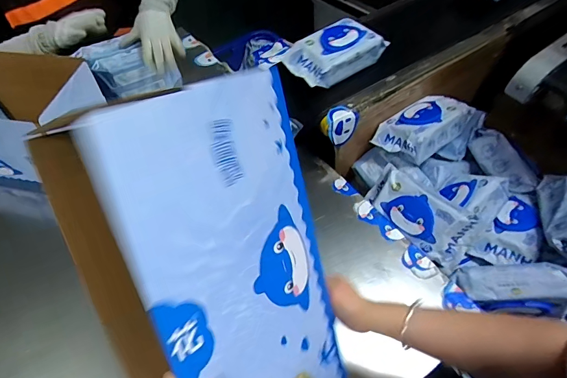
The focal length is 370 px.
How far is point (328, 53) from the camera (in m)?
0.815
